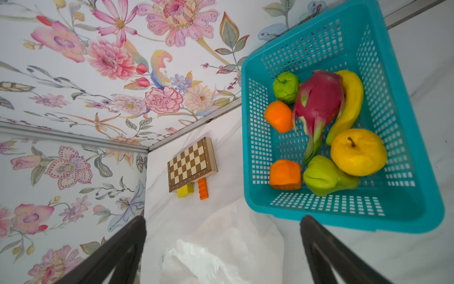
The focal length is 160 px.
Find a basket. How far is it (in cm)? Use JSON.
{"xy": [344, 221], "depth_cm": 23.0}
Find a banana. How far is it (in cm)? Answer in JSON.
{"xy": [351, 103], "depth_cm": 30.9}
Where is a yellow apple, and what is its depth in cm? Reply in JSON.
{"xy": [358, 152], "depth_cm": 26.1}
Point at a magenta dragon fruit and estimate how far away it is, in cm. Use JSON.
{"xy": [319, 98], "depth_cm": 30.6}
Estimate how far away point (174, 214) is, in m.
0.64
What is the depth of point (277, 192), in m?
0.38
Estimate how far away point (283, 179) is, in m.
0.34
